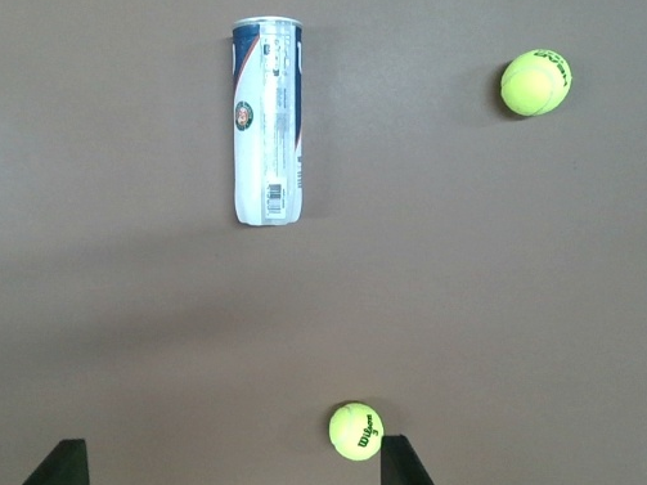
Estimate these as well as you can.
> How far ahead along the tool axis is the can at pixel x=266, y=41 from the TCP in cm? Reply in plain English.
Close to 36.8 cm.
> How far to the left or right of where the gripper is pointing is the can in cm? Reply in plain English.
About 1.3 cm to the right.
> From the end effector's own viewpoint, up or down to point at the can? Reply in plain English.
Needs to go up.
